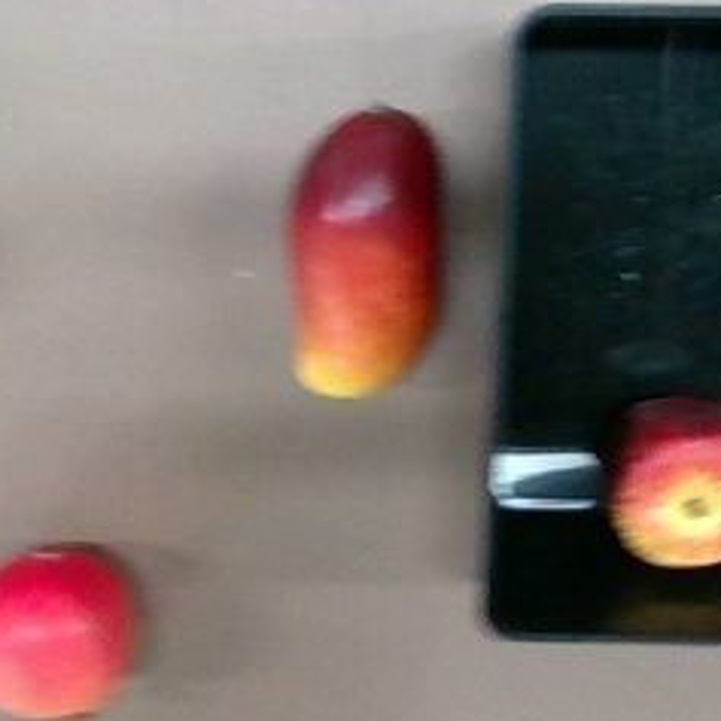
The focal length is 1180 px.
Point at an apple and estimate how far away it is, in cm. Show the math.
Position in the image: (692, 482)
Edges: (693, 400), (693, 564)
Size in pixels = 564 − 400 = 164 px
Physical size ≈ 7.0 cm
Distance = focal length × physical size / size in pixels = 1180 × 7.0 / 164 = 50.4 cm
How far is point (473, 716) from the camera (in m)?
0.598
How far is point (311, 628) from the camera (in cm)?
58.5
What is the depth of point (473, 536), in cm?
56.4
